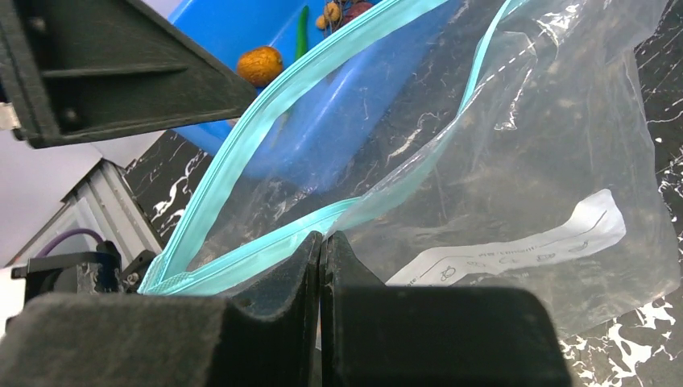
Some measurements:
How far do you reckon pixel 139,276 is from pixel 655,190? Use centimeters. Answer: The vector from pixel 139,276 to pixel 655,190 has a length of 55.7 cm.
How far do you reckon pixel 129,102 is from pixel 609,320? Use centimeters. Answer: The vector from pixel 129,102 to pixel 609,320 has a length of 34.7 cm.
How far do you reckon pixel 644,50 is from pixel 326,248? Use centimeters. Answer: The vector from pixel 644,50 to pixel 326,248 has a length of 41.0 cm.
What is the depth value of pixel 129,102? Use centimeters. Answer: The distance between the lens and pixel 129,102 is 14.0 cm.
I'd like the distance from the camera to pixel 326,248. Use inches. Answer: The depth of pixel 326,248 is 5.0 in.
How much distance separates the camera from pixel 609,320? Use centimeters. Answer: From where the picture was taken, pixel 609,320 is about 26.8 cm away.
